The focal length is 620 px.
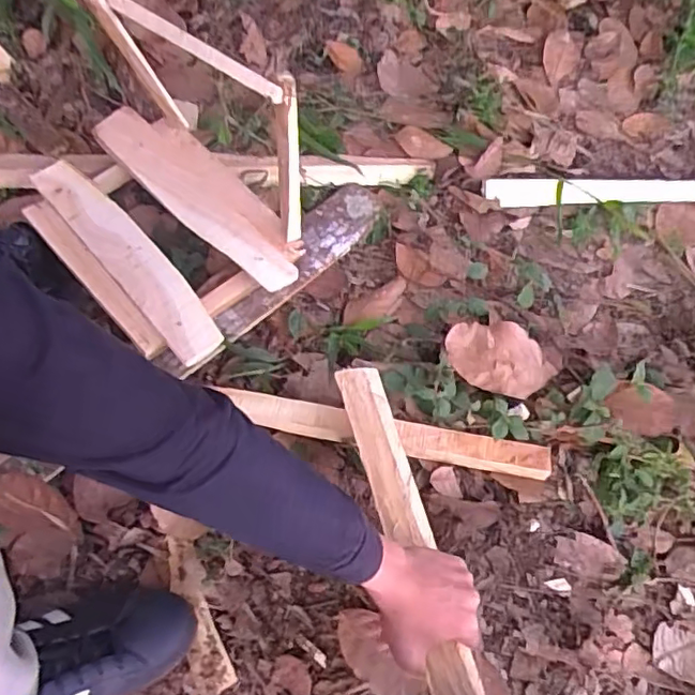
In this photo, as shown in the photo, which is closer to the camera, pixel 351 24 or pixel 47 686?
pixel 47 686

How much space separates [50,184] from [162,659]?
1.992ft

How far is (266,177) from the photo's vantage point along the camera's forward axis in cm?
92.4

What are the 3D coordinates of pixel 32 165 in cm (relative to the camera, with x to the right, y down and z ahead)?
(-44.8, -25.9, 88.7)

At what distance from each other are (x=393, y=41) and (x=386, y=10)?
0.052 m

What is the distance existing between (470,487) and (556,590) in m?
0.141

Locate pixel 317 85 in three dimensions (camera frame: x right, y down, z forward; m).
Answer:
(-0.050, -0.439, 1.044)

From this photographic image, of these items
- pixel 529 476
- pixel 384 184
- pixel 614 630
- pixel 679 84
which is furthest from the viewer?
pixel 679 84

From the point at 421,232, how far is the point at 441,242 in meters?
0.035

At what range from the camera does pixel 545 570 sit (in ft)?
2.280

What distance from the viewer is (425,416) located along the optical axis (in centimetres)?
78.2

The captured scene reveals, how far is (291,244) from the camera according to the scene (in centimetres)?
83.8

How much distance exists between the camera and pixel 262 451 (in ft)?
1.549

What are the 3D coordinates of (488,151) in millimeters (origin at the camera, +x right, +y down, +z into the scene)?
(224, -310, 989)

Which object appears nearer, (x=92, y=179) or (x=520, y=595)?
(x=520, y=595)

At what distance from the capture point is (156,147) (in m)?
0.863

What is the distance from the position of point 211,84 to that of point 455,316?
55.7 centimetres

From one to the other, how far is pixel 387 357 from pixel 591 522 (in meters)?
0.310

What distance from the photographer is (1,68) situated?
924 millimetres

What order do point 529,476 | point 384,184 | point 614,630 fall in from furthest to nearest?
point 384,184, point 529,476, point 614,630

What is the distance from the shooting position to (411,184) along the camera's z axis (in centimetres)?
97.0

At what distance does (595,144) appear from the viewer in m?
1.039
